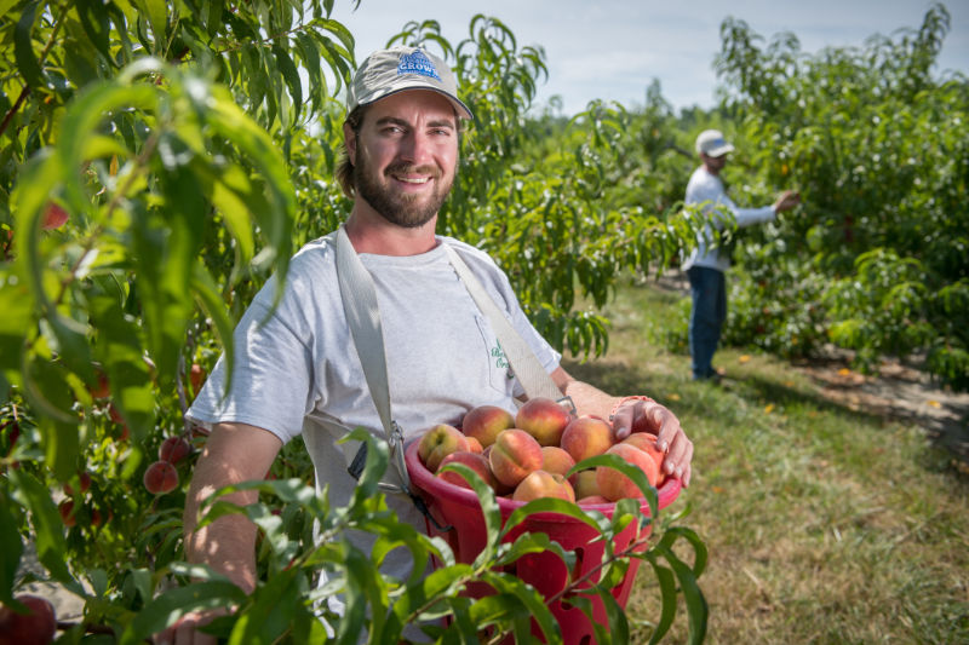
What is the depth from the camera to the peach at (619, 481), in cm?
106.2
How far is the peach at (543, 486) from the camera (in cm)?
99.0
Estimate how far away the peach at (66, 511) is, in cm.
175.5
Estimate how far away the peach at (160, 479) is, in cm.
157.3
